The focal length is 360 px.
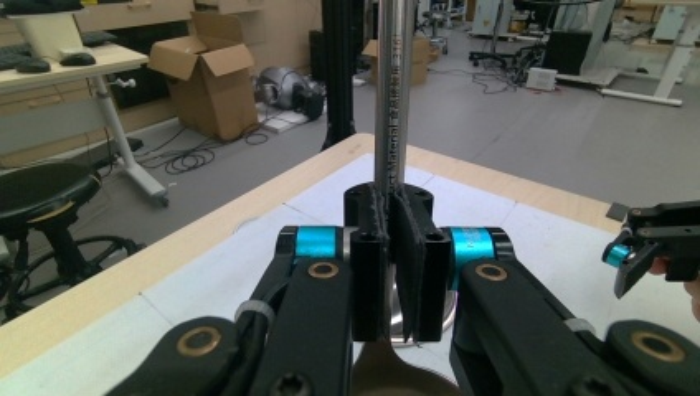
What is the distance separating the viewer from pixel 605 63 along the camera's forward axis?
133.65 inches

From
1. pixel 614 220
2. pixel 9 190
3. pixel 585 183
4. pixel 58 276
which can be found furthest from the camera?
pixel 585 183

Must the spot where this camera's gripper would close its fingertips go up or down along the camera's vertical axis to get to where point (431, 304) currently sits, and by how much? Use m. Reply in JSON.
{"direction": "down", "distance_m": 0.017}

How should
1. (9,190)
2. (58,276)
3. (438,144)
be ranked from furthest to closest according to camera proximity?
(438,144)
(58,276)
(9,190)

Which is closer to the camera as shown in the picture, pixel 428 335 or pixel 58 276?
pixel 428 335

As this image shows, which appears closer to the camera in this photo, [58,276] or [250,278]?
[250,278]

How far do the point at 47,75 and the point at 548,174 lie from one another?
2108 millimetres

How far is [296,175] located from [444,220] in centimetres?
25.3

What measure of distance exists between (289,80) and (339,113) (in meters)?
1.196

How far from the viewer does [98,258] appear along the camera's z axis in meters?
1.167

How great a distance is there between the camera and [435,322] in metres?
0.082

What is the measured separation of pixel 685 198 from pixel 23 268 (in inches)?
98.66

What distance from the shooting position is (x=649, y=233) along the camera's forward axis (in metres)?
0.236

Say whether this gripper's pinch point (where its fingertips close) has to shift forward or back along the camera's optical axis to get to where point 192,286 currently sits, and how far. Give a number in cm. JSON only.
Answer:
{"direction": "forward", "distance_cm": 25.9}

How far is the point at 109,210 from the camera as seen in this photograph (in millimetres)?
1610

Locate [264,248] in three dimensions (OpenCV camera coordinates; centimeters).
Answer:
(-10.0, 5.9, 42.2)

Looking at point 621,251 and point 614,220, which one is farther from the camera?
point 614,220

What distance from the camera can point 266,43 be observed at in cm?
282.9

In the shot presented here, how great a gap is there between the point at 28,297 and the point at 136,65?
0.847 metres

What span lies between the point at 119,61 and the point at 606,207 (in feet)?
4.896

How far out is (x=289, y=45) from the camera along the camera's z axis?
299.4cm

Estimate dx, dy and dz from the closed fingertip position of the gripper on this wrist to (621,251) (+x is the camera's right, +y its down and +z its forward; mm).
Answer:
(171, 28, 123)

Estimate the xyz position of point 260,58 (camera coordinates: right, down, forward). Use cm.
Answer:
(-71.4, -110.6, 282.9)

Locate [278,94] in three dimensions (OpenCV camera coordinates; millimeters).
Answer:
(-494, -708, 2454)

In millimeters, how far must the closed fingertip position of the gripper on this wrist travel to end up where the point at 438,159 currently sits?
551

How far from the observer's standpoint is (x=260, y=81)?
2463mm

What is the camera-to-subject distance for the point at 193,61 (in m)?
1.903
